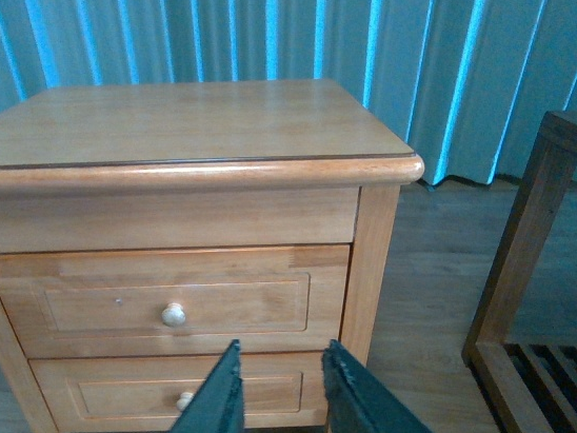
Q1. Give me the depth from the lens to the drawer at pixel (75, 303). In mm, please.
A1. 468 millimeters

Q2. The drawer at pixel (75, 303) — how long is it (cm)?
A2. 37.7 centimeters

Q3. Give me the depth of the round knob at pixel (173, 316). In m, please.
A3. 0.453 meters

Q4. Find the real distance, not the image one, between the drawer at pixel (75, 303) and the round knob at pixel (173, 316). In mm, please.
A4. 114 millimeters

